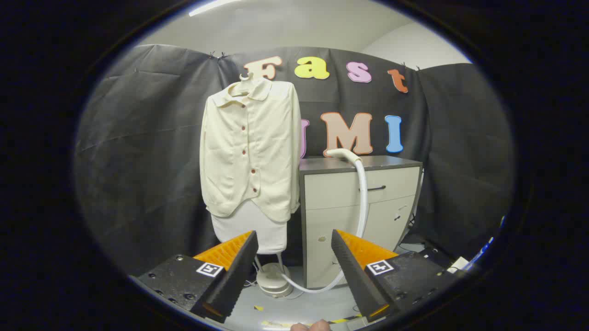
From the lens, the cream button-front shirt @ (250, 151) is about five hundred eight millimetres away.
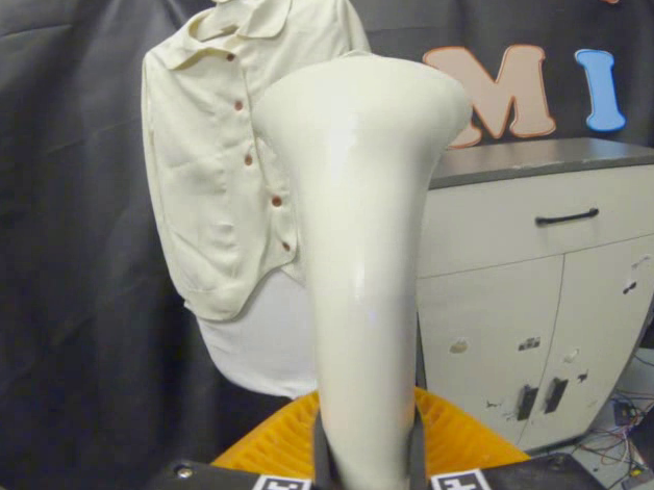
From the lens, the white garment @ (266, 341) is about five hundred fifty-two millimetres away.
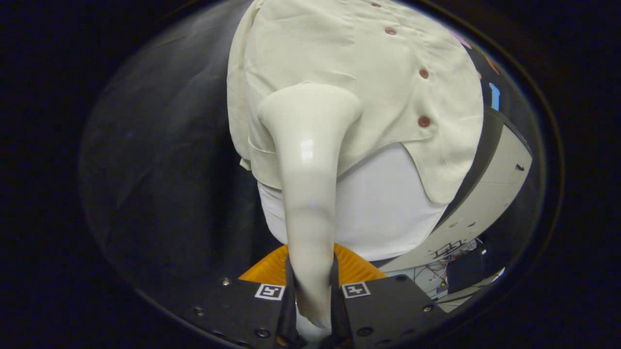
From the lens, the cream garment steamer @ (308, 169) is about one hundred three millimetres away.
